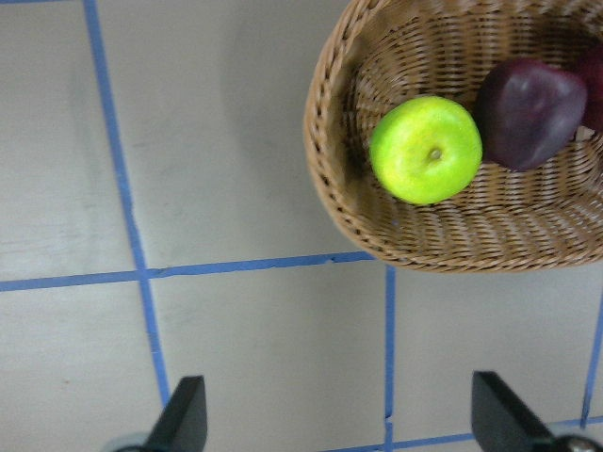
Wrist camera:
Compared to 2.5 inches, is the green apple wider?
Answer:
yes
What's the camera depth reading for the green apple (inches)? Number only.
Answer:
12.5
distance from camera to the basket (inches)? Number only.
Answer:
12.8
